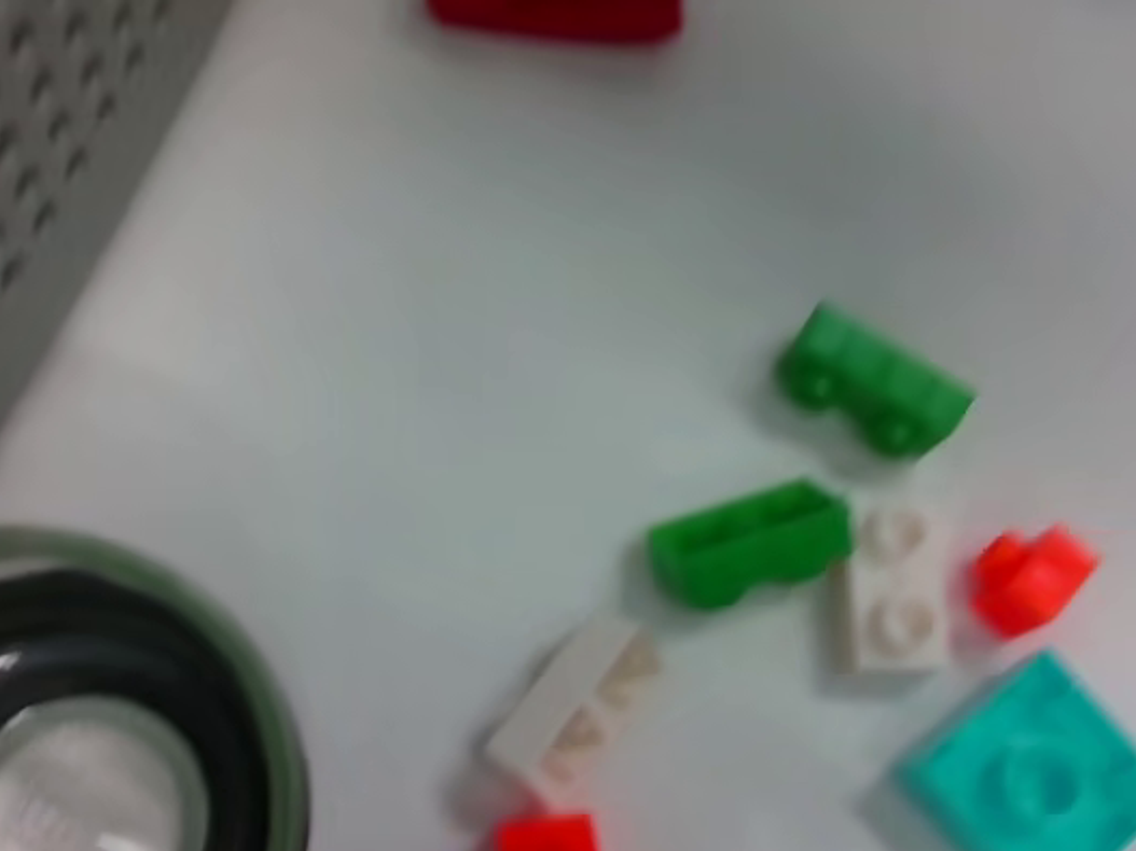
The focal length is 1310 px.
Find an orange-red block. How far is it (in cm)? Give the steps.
Pixel: (1027, 580)
Edge pixels: (985, 619), (1070, 534)
Size in pixels = √((1070 − 985)² + (619 − 534)²) = 120 px
Real size ≈ 2.0 cm
Depth = focal length × real size ÷ size in pixels = 1310 × 2.0 ÷ 120 = 21.8 cm
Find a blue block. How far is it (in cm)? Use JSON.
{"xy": [1031, 780], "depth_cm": 21.7}
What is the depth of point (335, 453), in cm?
23.3
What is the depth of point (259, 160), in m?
0.25
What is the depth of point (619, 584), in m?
0.23
